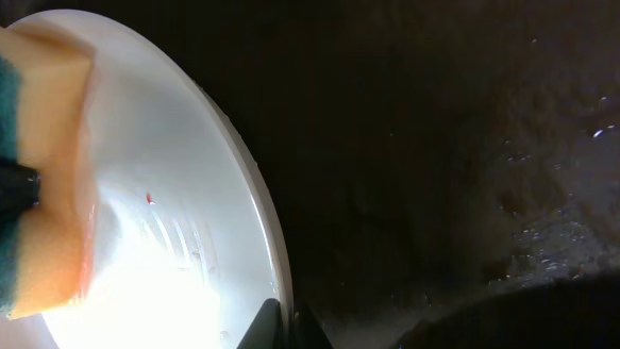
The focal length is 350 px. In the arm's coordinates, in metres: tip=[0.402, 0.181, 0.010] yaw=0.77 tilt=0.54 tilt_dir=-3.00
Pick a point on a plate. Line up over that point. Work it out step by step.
Plate: at (189, 270)
Going straight down, the gripper lands at: (304, 297)
Error right in the image ≈ -0.043 m
Error up in the image ≈ 0.001 m
Image right, in the arm's axes = (cos(yaw), sin(yaw)) = (cos(0.77), sin(0.77)) = (0.718, 0.696)
Image up, in the arm's axes = (-sin(yaw), cos(yaw)) = (-0.696, 0.718)
Move = error right × image right + error up × image up = -0.043 × (0.718, 0.696) + 0.001 × (-0.696, 0.718) = (-0.032, -0.029) m
Target = tip + move = (0.402, 0.181) + (-0.032, -0.029) = (0.370, 0.152) m
Distance to move = √((-0.032)² + (-0.029)²) = 0.043 m
Lined up before the move (within 0.02 m)? 0.043 ≥ 0.02, so no
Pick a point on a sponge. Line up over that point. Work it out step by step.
Sponge: at (17, 75)
Going straight down, the gripper lands at: (304, 297)
Error right in the image ≈ -0.089 m
Error up in the image ≈ 0.069 m
Image right, in the arm's axes = (cos(yaw), sin(yaw)) = (cos(0.77), sin(0.77)) = (0.718, 0.696)
Image up, in the arm's axes = (-sin(yaw), cos(yaw)) = (-0.696, 0.718)
Move = error right × image right + error up × image up = -0.089 × (0.718, 0.696) + 0.069 × (-0.696, 0.718) = (-0.112, -0.012) m
Target = tip + move = (0.402, 0.181) + (-0.112, -0.012) = (0.290, 0.169) m
Distance to move = √((-0.112)² + (-0.012)²) = 0.113 m
Lined up before the move (within 0.02 m)? 0.113 ≥ 0.02, so no
